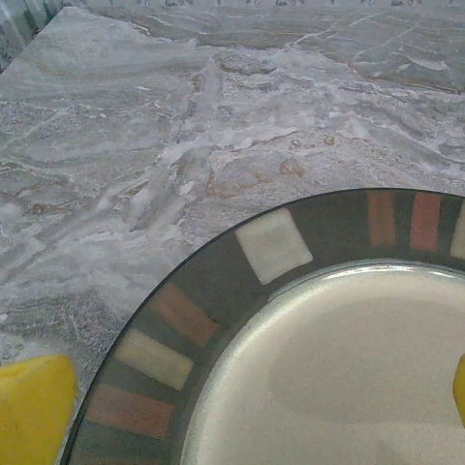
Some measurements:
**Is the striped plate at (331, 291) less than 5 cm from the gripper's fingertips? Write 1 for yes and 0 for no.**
0

